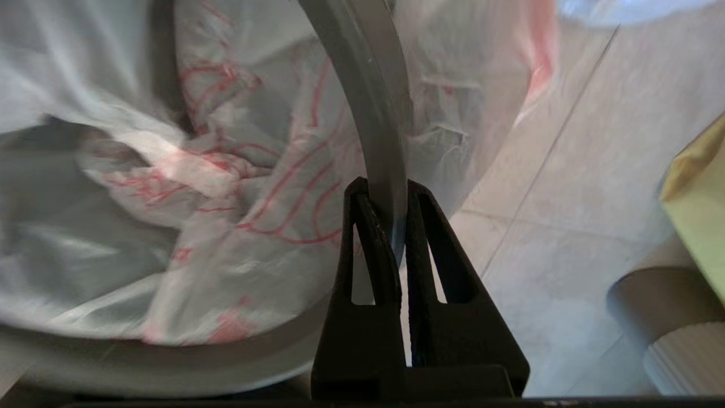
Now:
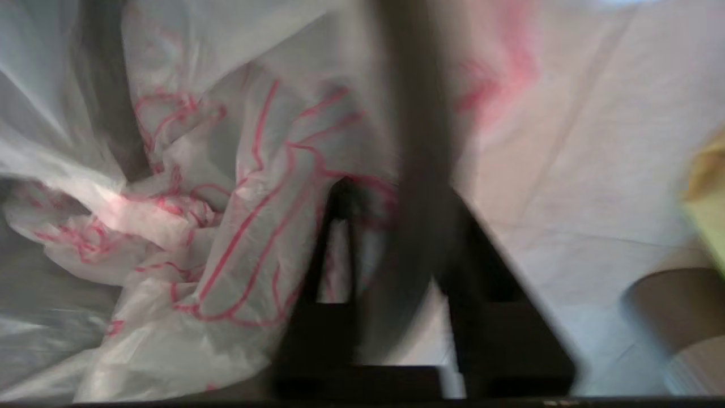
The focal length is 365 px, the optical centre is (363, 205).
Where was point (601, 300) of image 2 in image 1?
[589, 296]
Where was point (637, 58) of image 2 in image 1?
[624, 69]
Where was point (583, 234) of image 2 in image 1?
[574, 231]
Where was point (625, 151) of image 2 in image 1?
[612, 152]
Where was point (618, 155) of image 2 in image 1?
[606, 156]
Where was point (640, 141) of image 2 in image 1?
[626, 144]
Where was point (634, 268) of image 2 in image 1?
[619, 265]
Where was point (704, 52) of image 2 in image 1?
[681, 66]
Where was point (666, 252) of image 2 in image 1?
[649, 250]
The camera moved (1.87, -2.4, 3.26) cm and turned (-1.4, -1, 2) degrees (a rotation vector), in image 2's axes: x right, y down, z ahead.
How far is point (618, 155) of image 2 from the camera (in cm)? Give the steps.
Same point in image 1: (606, 156)
Lens distortion: small
With the camera's turn undone = (606, 156) rotated by (1.4, 1, -2) degrees = (614, 138)
Parallax in y = 138 - 155 = -17 px
Pixels from centre = 138 - 205 = -67 px
Depth = (focal length * move down - pixels from centre * move ahead) / parallax = (365 * (-2.4) - (-67) * 3.26) / (-17) = (-876 - (-218.42)) / (-17) = -657.58 / (-17) = 38.7 cm
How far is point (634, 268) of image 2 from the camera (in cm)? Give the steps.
Same point in image 1: (619, 265)
Lens distortion: small
With the camera's turn undone = (619, 265) rotated by (1.4, 1, -2) degrees = (630, 247)
Parallax in y = 247 - 268 = -21 px
Pixels from centre = 247 - 205 = 42 px
Depth = (focal length * move down - pixels from centre * move ahead) / parallax = (365 * (-2.4) - 42 * 3.26) / (-21) = (-876 - 136.92) / (-21) = -1012.92 / (-21) = 48.2 cm
